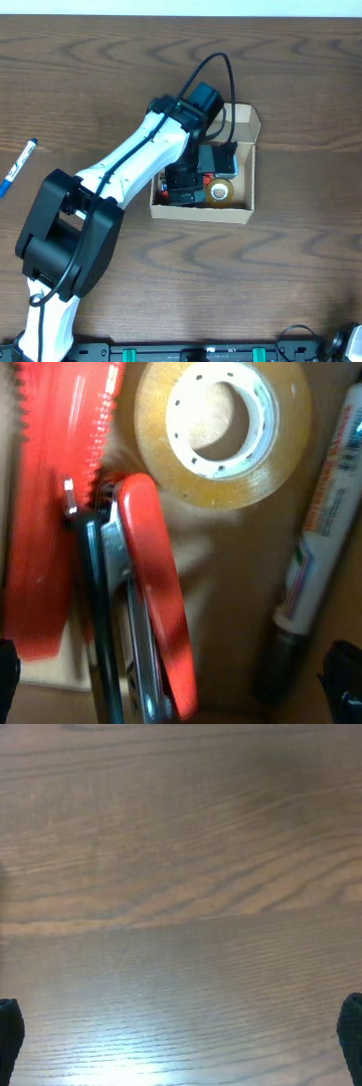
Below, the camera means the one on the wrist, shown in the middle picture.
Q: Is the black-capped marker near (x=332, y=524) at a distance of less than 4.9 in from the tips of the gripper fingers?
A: yes
